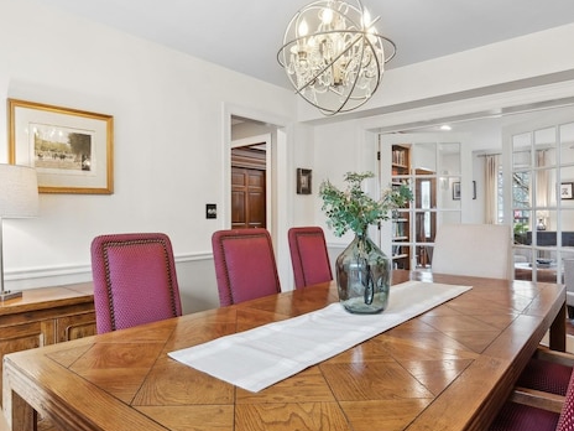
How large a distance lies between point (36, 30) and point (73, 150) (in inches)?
27.3

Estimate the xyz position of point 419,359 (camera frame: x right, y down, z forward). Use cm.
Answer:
(35, 38, 111)

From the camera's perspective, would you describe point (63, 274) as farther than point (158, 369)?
Yes

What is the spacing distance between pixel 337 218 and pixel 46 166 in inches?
68.2

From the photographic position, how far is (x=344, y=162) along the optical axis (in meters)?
4.10

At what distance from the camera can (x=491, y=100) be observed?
328 cm

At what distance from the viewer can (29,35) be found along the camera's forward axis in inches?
86.0

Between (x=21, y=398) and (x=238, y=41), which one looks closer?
(x=21, y=398)

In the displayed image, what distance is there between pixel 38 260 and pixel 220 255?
112 centimetres

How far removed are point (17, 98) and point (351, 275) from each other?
2.01 m

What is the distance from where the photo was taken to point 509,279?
2.63 metres

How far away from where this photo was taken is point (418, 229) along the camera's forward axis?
4161 mm

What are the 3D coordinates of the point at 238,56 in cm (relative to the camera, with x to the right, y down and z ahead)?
(-38, -122, 310)

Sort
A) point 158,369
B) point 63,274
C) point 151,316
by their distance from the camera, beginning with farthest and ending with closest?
point 63,274, point 151,316, point 158,369

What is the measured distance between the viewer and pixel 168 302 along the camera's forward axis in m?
1.64

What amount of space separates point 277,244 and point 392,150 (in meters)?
1.49

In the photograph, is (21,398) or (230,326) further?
(230,326)

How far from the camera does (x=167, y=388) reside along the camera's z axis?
2.87 ft

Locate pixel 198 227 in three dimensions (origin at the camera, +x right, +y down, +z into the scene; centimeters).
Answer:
(-69, 9, 311)

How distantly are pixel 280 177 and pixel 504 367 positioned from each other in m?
3.17

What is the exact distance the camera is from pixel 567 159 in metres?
3.29

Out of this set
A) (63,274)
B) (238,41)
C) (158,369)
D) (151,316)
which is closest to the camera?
(158,369)

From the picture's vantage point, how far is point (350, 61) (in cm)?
187
